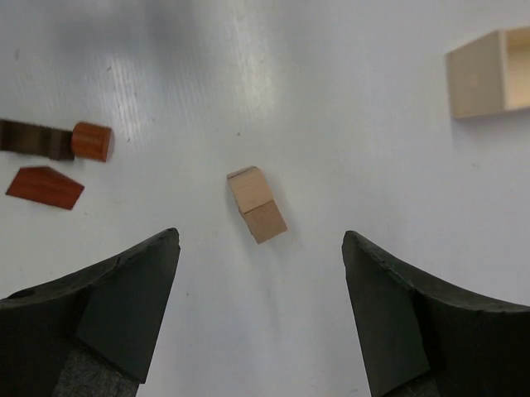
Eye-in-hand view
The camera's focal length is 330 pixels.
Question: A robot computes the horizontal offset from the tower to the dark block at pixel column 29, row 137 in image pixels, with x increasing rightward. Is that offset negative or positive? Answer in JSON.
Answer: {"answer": "negative"}

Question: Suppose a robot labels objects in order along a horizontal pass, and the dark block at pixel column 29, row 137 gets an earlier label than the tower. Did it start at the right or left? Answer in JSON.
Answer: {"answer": "left"}

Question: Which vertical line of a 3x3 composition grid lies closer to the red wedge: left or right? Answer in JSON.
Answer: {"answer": "left"}

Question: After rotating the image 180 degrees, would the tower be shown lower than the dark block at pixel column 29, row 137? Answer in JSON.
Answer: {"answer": "no"}

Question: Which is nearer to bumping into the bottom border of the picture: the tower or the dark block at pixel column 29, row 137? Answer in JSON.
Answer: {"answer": "the tower"}

